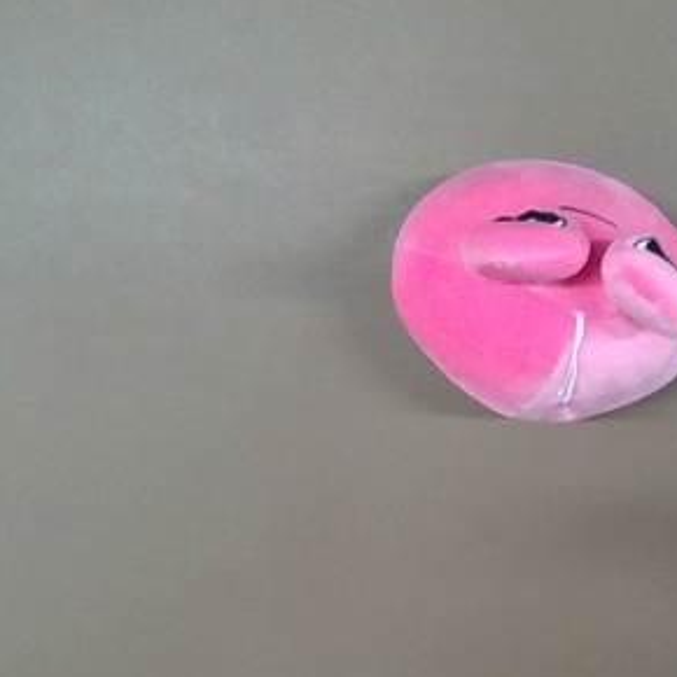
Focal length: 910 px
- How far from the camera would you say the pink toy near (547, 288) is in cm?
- 46.7 centimeters.
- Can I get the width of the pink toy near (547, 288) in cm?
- 16.9 centimeters.
